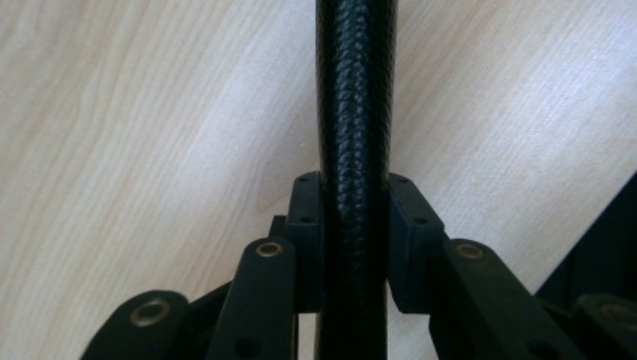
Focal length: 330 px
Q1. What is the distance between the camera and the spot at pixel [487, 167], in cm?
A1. 16.0cm.

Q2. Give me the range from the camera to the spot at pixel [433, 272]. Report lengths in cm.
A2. 7.4cm.

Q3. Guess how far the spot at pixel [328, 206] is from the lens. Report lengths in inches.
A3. 3.6in.

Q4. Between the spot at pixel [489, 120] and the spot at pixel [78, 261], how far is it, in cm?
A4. 25.2cm.

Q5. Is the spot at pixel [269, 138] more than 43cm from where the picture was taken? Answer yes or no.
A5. No.

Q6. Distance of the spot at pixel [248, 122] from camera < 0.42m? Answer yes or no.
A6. Yes.

